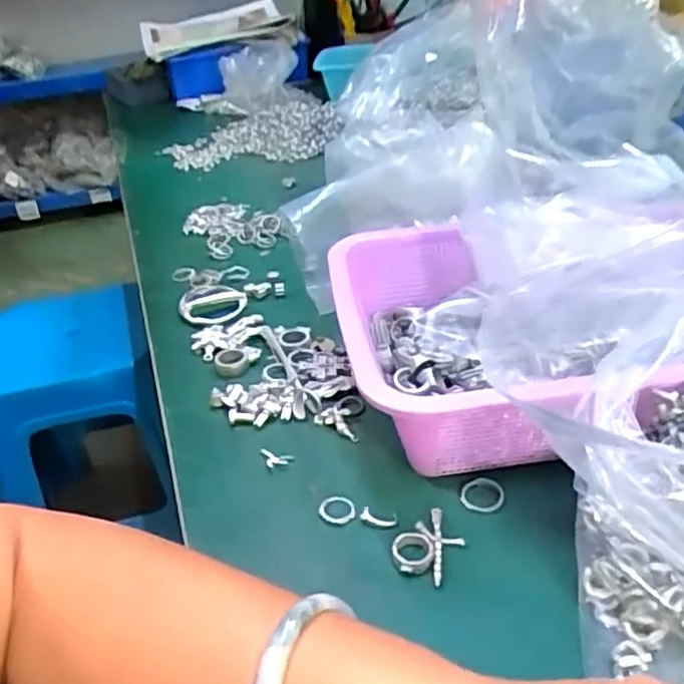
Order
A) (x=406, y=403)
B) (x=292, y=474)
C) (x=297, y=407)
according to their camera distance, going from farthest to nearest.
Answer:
(x=297, y=407) → (x=292, y=474) → (x=406, y=403)

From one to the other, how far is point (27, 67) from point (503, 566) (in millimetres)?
2465

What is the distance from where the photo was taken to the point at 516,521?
1.190 feet

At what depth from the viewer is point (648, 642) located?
294 millimetres

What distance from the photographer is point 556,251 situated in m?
0.41

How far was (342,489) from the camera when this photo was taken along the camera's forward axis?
1.287 feet

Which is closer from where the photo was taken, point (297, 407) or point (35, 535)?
point (35, 535)

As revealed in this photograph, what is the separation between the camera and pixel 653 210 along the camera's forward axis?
40.2cm

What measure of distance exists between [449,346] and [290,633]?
26.8 cm

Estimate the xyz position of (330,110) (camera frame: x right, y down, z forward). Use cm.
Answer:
(-1.7, -34.1, 97.5)

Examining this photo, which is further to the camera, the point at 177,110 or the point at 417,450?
the point at 177,110

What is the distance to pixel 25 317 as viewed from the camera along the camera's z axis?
3.794ft

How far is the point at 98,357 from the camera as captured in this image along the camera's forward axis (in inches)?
39.44

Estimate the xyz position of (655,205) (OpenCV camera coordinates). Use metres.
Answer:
(0.190, -0.083, 0.401)

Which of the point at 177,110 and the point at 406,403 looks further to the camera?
the point at 177,110

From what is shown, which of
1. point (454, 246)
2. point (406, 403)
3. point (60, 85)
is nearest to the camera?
point (406, 403)

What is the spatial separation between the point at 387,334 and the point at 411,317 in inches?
1.02

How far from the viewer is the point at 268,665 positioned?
0.768 ft

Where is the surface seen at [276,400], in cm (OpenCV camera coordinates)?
(-4.5, 4.1, 45.8)

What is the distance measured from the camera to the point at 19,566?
0.27 m

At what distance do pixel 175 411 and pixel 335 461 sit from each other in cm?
13.2

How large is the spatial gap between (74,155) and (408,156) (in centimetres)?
222.3

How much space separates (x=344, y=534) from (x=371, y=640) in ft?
0.41
